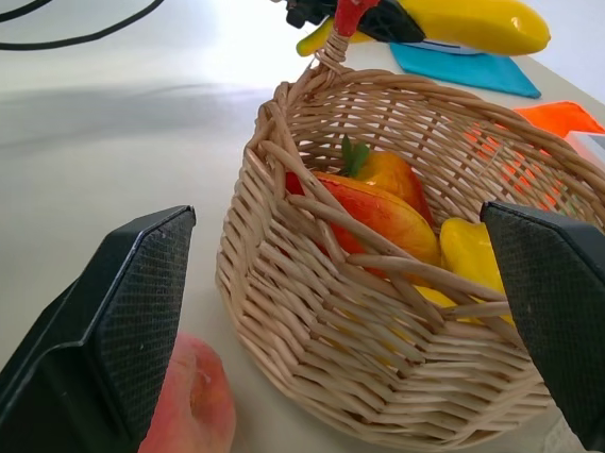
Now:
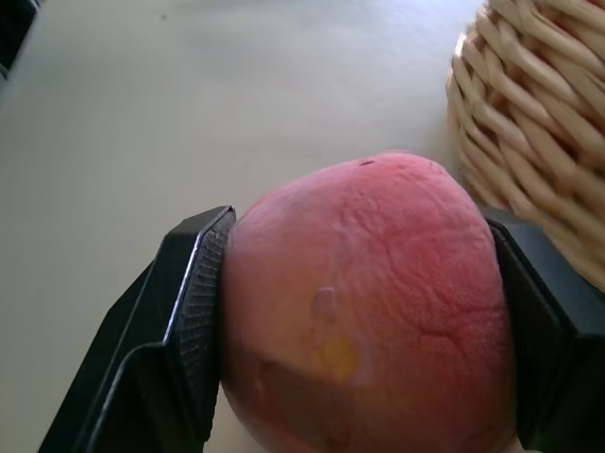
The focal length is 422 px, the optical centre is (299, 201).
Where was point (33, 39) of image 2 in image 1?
out of view
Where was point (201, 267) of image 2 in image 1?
on the gripper
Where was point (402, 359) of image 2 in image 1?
out of view
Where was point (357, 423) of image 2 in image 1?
out of view
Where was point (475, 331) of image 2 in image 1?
out of view
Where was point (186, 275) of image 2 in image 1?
on the gripper
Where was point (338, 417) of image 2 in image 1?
out of view
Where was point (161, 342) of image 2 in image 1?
on the gripper
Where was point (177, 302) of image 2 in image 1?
on the gripper
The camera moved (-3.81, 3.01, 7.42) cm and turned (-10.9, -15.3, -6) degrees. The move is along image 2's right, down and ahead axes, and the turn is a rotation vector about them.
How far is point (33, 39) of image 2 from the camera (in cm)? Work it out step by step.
Same point in image 1: out of view, so can't triangulate
Estimated depth ≈ 20.4 cm
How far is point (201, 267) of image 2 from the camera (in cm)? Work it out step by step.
Same point in image 1: it moves with the camera, so can't triangulate
Estimated depth ≈ 7.2 cm
